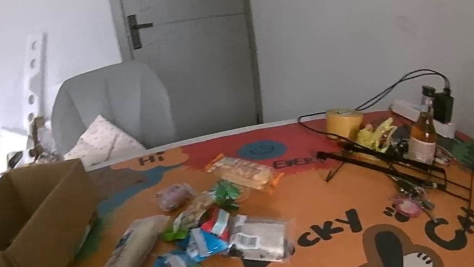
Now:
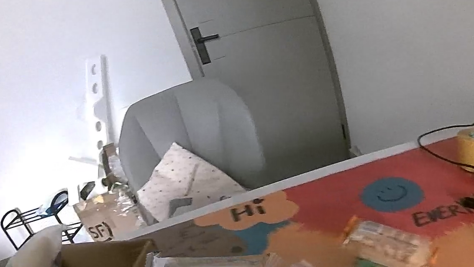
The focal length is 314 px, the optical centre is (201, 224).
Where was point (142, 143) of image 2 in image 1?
[71, 114]
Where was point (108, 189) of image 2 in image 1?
[34, 159]
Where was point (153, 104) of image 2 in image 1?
[85, 80]
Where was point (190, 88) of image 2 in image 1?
[119, 68]
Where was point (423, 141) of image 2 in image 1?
[303, 119]
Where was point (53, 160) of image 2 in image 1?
out of view
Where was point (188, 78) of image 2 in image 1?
[119, 60]
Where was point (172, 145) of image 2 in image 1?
[98, 117]
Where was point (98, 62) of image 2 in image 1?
[40, 39]
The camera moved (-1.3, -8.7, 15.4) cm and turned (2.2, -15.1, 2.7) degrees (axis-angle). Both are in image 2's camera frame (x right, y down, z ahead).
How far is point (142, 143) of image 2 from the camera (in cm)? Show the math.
Match in image 1: (71, 114)
Lens distortion: too large to triangulate
Estimated depth ≈ 104.9 cm
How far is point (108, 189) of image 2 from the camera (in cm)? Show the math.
Match in image 1: (34, 159)
Lens distortion: too large to triangulate
Estimated depth ≈ 182.2 cm
